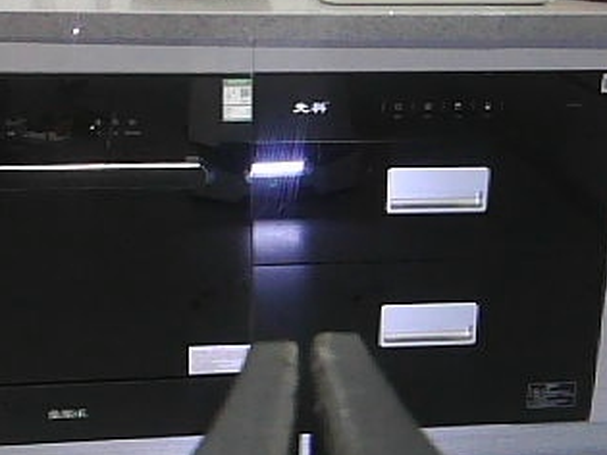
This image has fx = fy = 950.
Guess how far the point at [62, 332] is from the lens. Roughly 149.8 centimetres.
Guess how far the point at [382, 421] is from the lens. Roughly 9.5 centimetres.
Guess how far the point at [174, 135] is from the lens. Roughly 140.8 centimetres.
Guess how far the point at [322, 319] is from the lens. Roughly 155.5 centimetres.
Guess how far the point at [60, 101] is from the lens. Roughly 136.9 centimetres.
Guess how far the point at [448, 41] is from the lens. Roughly 140.4 centimetres.
